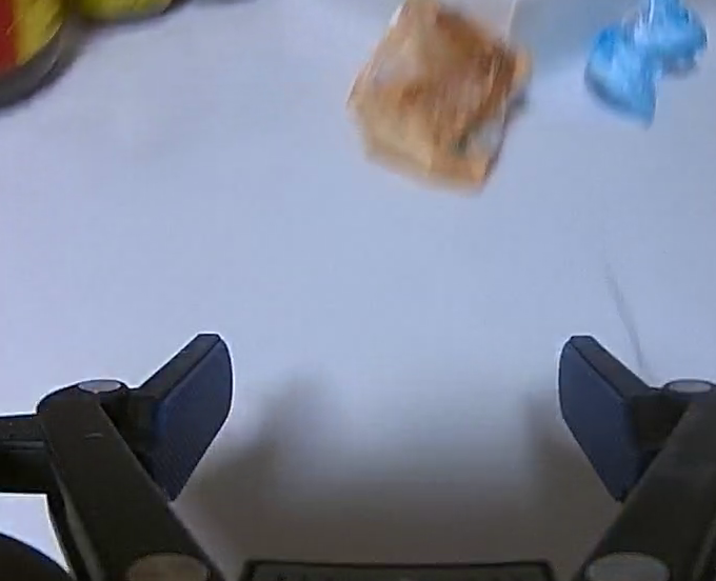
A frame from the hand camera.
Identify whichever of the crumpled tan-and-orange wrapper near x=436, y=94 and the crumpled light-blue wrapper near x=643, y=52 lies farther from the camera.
crumpled light-blue wrapper
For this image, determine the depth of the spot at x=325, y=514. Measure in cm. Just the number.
20.9
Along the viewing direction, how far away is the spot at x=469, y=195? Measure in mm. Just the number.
310
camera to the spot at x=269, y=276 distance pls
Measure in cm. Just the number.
27.4
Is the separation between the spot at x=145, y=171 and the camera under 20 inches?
yes
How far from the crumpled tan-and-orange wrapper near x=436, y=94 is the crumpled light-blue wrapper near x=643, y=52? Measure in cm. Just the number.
13.1
